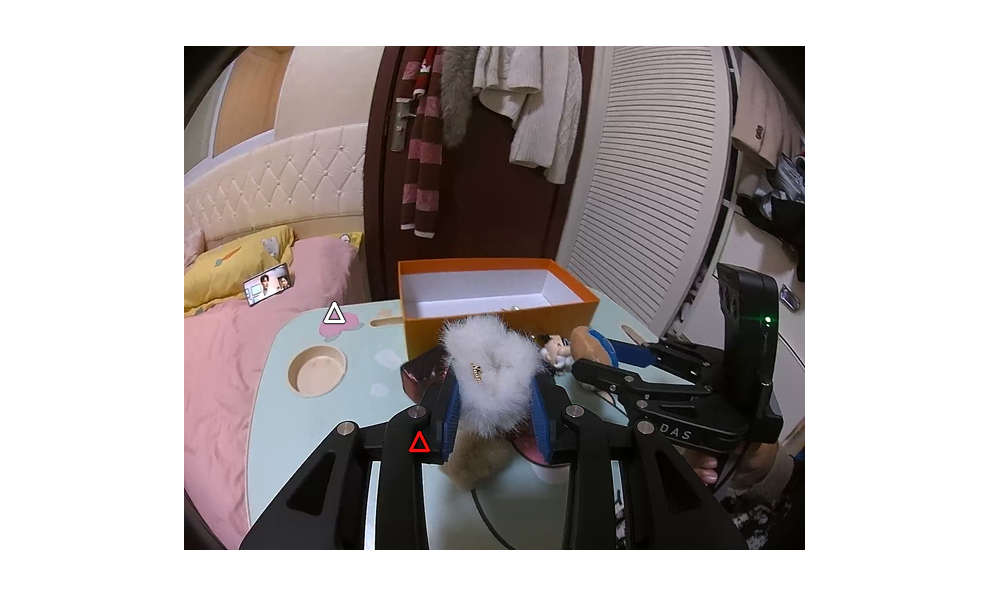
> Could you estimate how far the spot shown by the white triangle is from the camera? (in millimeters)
Approx. 289 millimeters
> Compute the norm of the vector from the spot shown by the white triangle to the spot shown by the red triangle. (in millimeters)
Approx. 305 millimeters
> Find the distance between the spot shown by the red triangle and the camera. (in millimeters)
Approx. 65 millimeters
